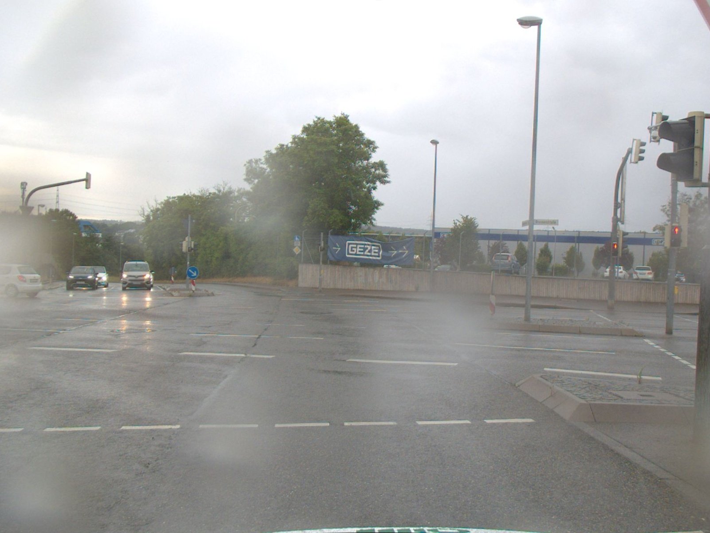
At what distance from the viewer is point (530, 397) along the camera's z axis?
8374 mm

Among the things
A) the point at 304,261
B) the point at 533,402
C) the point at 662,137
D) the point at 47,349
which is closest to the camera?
the point at 662,137

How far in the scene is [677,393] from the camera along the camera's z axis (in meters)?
8.20

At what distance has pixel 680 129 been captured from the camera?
626 centimetres

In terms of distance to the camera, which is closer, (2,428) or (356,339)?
(2,428)

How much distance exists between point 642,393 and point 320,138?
41.8 meters

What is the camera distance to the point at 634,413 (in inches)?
289

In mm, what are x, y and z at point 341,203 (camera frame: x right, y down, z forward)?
(-987, -4232, 50137)

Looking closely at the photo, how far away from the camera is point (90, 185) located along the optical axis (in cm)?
4197

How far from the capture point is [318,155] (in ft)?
154

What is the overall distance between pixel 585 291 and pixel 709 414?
95.2ft

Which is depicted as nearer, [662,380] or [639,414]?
[639,414]

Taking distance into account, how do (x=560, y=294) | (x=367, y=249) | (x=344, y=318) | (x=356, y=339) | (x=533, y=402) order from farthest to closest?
(x=367, y=249)
(x=560, y=294)
(x=344, y=318)
(x=356, y=339)
(x=533, y=402)

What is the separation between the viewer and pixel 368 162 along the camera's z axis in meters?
53.5

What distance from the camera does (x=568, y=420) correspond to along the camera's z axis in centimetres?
718

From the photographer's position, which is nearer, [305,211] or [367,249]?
[367,249]

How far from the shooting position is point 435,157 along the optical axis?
39.1 m

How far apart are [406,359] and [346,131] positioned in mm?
37616

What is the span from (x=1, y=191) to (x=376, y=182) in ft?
77.1

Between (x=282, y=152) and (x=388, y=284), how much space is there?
66.7ft

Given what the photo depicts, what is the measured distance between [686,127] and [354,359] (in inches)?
268

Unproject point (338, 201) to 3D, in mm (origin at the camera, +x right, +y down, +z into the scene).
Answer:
(-1103, -4138, 47982)

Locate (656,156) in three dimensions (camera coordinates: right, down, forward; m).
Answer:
(2.75, -0.96, 6.47)
